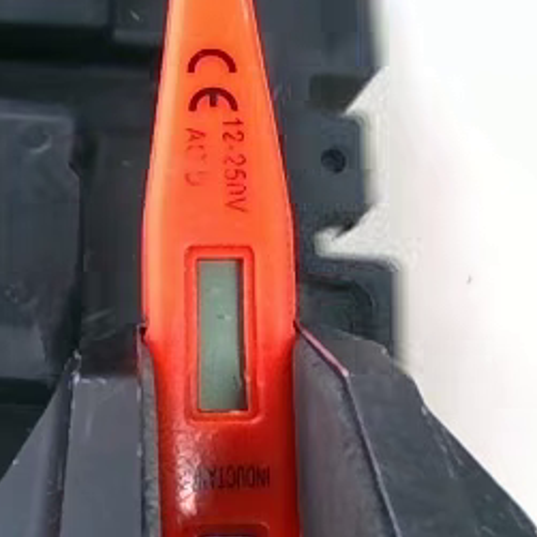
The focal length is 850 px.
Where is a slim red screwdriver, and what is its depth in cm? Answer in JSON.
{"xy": [215, 283], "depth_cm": 9.3}
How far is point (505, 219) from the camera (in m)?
0.181
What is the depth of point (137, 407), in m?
0.078
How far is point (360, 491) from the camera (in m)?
0.068
